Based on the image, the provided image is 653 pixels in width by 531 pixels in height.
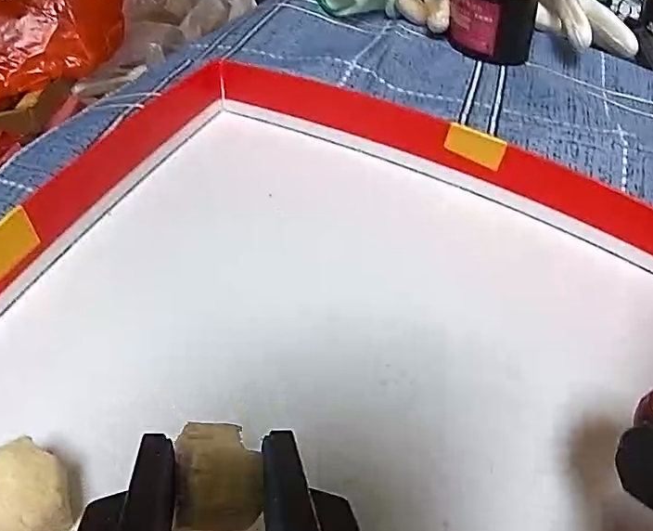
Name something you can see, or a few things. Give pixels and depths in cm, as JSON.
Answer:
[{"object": "dark jar", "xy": [492, 3], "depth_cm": 31.8}, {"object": "round beige fruit", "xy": [21, 506], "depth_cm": 11.7}, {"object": "red-rimmed white tray", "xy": [337, 110], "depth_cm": 24.7}]

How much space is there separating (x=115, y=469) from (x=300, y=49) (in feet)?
0.860

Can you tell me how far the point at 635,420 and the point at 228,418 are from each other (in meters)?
0.112

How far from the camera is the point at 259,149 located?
24.9cm

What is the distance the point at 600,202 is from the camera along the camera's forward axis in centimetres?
21.5

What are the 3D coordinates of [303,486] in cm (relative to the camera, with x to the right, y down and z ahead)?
(-0.3, 3.8, 9.5)

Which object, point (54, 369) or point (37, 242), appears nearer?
point (54, 369)

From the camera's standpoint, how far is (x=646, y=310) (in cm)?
20.1

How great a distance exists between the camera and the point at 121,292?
0.620ft

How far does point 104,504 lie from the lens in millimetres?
88

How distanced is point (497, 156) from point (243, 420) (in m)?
0.146

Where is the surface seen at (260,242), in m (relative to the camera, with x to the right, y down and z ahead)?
(-0.024, -0.008, 0.210)

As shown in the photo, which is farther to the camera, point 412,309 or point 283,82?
point 283,82

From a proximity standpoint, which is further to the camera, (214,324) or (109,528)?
(214,324)

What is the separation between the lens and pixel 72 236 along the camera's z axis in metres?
0.203

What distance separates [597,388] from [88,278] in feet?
0.599

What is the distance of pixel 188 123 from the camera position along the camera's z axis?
0.821 feet

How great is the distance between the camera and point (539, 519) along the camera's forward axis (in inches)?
5.64
